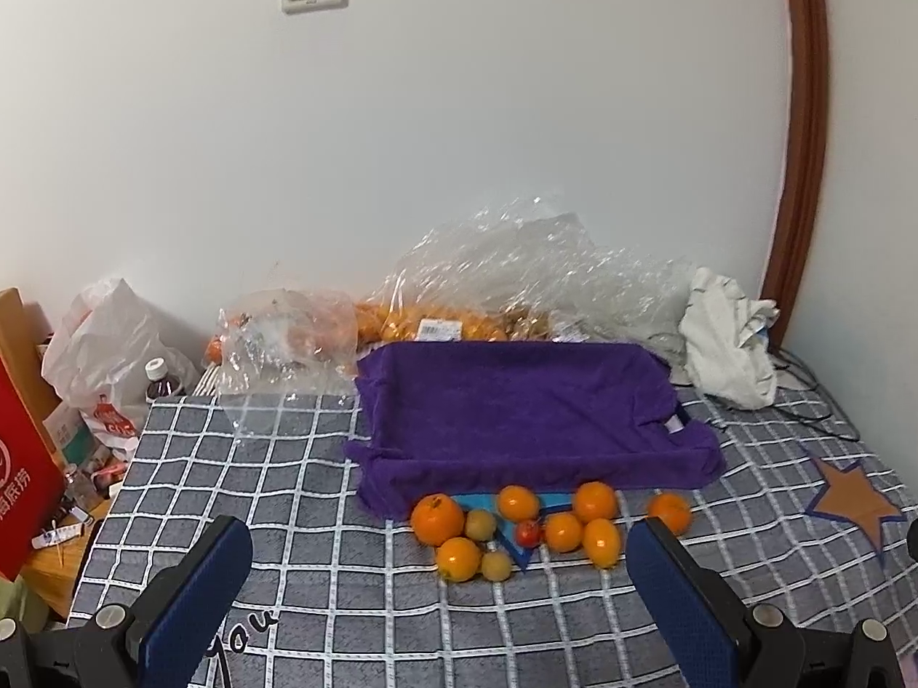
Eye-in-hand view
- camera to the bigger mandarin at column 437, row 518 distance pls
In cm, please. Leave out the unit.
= 33.4
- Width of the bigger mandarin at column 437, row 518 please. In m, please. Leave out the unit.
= 0.041
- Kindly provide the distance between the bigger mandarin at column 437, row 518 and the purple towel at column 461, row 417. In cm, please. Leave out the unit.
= 16.2
